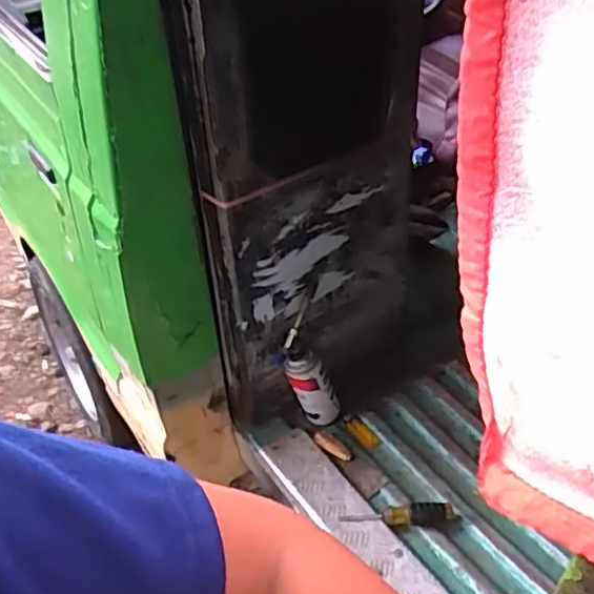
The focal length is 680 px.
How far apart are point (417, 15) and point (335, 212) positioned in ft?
1.004

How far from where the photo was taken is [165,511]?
0.940 feet

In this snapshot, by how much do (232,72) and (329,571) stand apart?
0.694 meters

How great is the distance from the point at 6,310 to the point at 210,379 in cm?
124.4

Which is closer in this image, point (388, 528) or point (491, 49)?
point (491, 49)

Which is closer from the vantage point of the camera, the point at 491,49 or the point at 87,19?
the point at 491,49

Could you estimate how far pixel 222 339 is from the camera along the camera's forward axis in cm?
107.1

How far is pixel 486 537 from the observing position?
1028 mm

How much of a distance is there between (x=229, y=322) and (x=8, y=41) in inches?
22.39

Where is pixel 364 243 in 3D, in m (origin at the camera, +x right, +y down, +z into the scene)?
(0.113, -0.090, 1.141)

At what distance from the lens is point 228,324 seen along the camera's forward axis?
1053 mm

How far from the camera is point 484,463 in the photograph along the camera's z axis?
472mm

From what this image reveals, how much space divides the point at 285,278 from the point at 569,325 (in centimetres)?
70.1

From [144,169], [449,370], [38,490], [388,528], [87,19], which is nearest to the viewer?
[38,490]

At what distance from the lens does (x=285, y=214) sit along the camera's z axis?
0.988m

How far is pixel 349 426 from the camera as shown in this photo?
3.925 ft

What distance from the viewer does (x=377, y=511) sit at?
42.09 inches

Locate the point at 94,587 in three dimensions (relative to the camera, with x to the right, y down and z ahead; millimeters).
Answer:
(-75, 107, 254)

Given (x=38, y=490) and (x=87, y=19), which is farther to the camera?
(x=87, y=19)

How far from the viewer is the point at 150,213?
956mm

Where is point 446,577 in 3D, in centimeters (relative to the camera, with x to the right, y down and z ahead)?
(22.0, 41.3, 99.1)

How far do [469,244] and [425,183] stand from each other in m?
1.016

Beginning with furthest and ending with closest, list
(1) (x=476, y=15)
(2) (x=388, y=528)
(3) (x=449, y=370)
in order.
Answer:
(3) (x=449, y=370) > (2) (x=388, y=528) > (1) (x=476, y=15)
